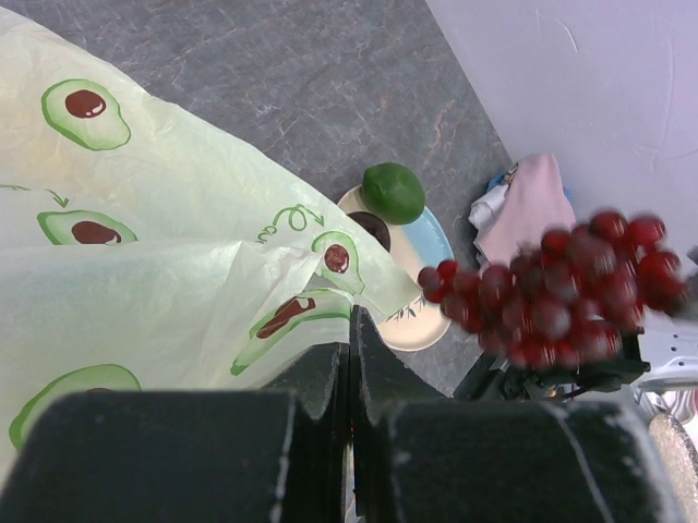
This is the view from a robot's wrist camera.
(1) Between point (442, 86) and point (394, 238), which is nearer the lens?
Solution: point (394, 238)
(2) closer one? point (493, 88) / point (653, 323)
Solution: point (653, 323)
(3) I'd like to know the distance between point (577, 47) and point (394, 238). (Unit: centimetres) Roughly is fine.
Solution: 48
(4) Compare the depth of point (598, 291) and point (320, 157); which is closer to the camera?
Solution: point (598, 291)
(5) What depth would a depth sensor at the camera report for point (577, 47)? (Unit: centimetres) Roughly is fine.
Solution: 69
